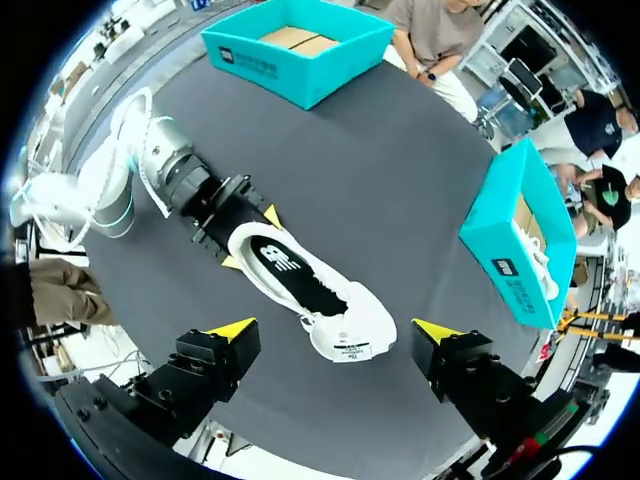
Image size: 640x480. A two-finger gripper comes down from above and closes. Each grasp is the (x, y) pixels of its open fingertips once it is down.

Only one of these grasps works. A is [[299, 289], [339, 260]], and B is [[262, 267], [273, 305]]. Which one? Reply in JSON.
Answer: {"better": "A", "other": "slips"}

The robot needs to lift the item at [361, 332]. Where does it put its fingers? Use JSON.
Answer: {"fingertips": [[287, 308], [335, 266]]}

